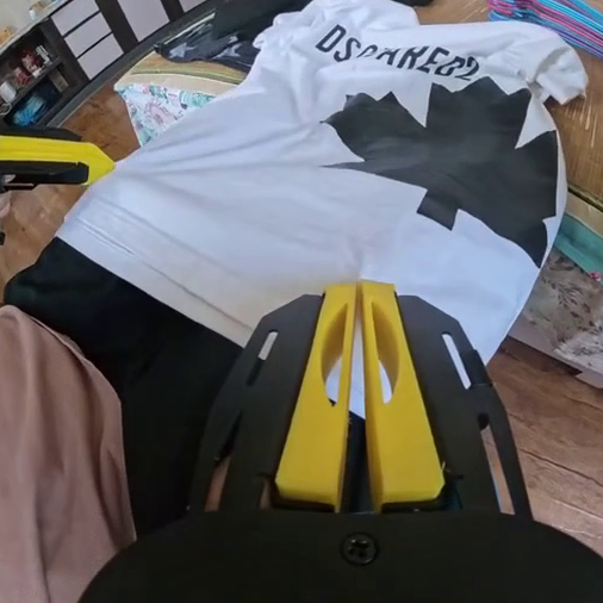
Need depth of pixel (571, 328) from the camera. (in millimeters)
415 mm or so.
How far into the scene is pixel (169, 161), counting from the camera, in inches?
Pixel (169, 161) sits about 13 in away.
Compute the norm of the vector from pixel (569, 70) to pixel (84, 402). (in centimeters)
About 64 cm, straight-line.
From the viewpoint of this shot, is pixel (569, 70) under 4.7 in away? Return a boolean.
False
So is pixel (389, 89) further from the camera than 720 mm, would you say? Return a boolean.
False
